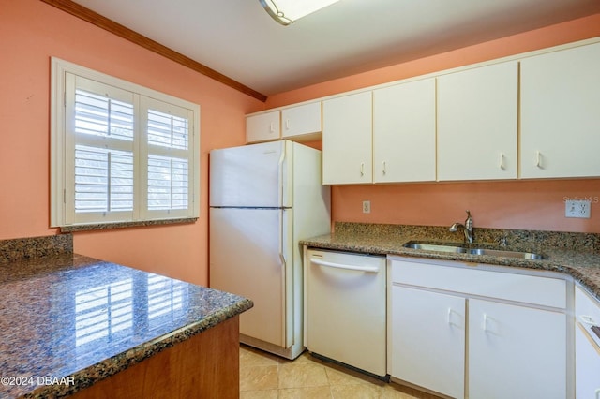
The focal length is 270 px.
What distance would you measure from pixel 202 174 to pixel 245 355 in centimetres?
148

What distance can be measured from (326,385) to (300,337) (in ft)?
1.30

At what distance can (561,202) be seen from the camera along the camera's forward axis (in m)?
1.71

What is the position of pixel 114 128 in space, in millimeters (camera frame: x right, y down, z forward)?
(-1168, -447, 1711)

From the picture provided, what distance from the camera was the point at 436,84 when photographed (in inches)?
70.2

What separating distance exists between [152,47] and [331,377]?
260 cm

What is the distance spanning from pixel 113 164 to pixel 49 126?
35 centimetres

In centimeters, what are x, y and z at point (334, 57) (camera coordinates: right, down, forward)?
(27, -112, 214)

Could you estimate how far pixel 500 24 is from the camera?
1726 millimetres

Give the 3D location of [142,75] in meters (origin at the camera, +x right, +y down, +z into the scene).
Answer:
(-1.10, -0.86, 1.89)

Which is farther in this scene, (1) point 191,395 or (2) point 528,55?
(2) point 528,55

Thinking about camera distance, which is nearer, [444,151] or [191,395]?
[191,395]

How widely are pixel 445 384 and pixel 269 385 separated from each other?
3.45ft

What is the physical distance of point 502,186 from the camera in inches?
73.7

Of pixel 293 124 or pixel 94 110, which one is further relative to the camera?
pixel 293 124

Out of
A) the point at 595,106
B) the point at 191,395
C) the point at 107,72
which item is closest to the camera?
the point at 191,395

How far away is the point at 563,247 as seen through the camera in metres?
1.69

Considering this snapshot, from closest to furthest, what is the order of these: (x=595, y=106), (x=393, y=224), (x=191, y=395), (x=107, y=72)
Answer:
(x=191, y=395) → (x=595, y=106) → (x=107, y=72) → (x=393, y=224)

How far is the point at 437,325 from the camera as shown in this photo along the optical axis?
1559 mm

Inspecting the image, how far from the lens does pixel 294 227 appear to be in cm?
198

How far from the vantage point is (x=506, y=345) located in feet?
4.57

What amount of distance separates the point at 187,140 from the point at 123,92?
1.71 feet

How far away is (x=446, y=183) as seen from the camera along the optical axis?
2039mm
